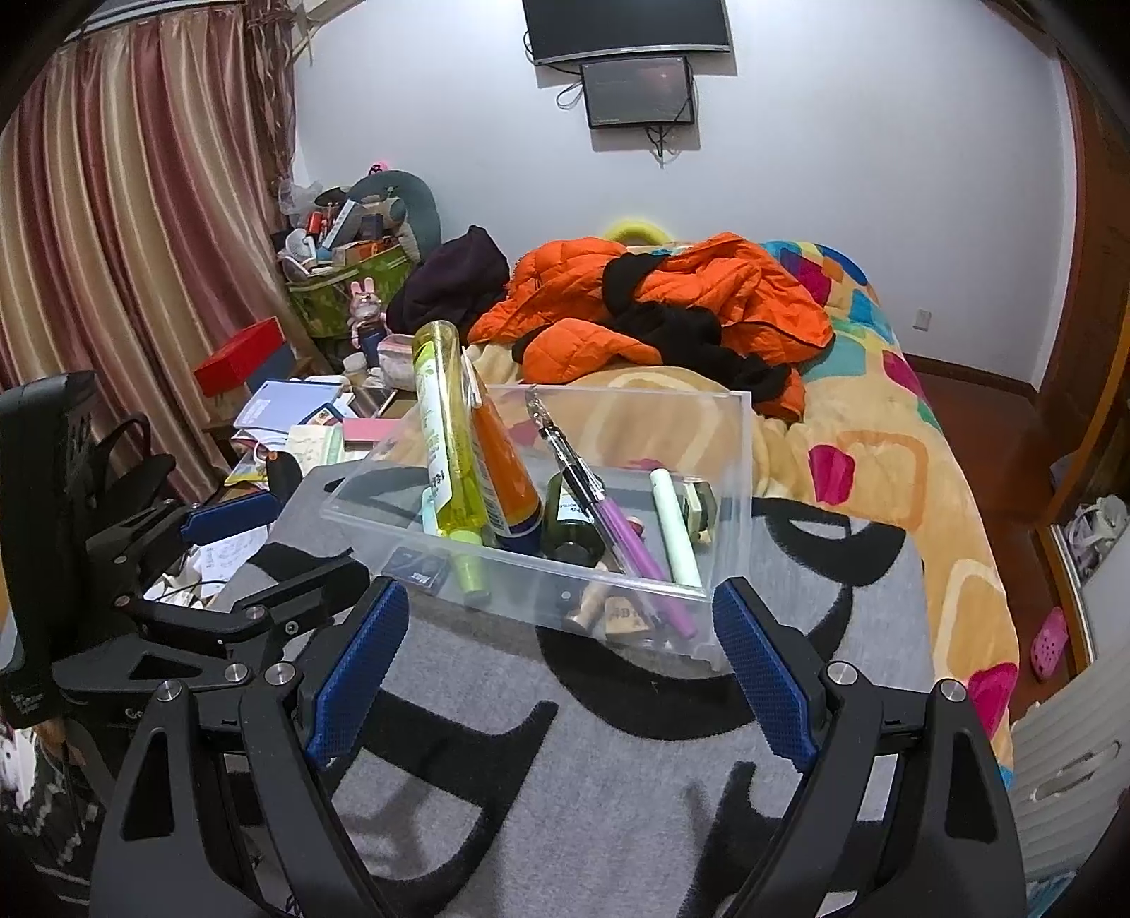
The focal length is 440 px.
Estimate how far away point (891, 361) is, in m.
0.632
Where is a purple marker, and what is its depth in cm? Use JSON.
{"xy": [636, 544], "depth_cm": 24.8}
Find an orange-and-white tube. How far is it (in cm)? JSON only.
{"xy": [502, 474], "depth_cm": 24.3}
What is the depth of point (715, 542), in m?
0.277
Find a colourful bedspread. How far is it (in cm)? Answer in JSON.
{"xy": [883, 438], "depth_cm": 49.4}
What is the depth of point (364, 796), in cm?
17.8
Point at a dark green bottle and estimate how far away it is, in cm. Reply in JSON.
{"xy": [573, 523], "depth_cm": 26.0}
